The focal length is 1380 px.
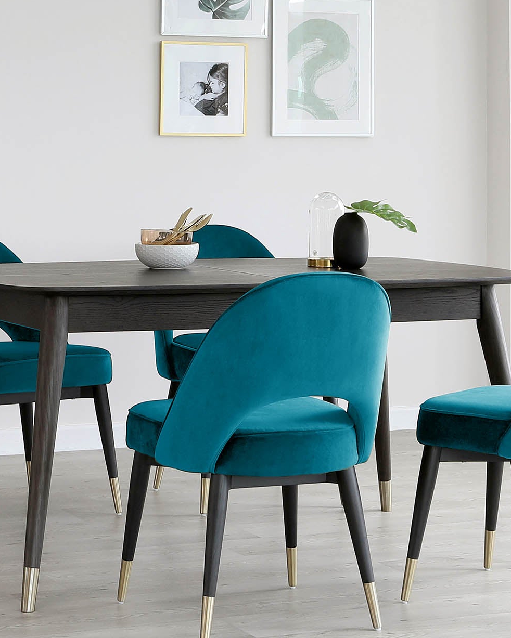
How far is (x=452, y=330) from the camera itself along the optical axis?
5710 mm

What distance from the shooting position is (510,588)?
339 centimetres

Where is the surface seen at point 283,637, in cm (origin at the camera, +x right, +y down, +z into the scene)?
(6, 68, 301)

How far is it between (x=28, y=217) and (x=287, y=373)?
2.38m

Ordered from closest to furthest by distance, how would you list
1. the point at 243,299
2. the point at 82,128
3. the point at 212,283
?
the point at 243,299
the point at 212,283
the point at 82,128

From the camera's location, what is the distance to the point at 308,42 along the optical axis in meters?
5.34

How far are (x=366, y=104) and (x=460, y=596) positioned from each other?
2.62m

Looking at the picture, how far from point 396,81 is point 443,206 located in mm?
547

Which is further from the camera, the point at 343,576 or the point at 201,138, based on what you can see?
the point at 201,138

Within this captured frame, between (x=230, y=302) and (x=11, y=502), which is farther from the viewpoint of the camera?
(x=11, y=502)

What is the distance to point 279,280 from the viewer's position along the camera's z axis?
2835mm

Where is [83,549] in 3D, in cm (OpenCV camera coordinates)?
(-46, 62, 376)

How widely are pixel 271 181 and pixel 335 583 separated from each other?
2.27 meters

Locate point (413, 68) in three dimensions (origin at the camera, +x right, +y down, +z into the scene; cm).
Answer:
(64, -101, 554)

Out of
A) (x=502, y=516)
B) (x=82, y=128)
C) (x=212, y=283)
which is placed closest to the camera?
(x=212, y=283)

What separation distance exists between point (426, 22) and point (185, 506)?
235cm

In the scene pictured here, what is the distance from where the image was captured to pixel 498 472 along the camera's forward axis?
11.6ft

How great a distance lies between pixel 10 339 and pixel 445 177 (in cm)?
196

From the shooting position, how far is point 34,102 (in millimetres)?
5014

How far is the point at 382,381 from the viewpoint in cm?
368

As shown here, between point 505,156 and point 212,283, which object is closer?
point 212,283

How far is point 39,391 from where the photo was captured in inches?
125

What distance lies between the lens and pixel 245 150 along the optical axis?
5316mm
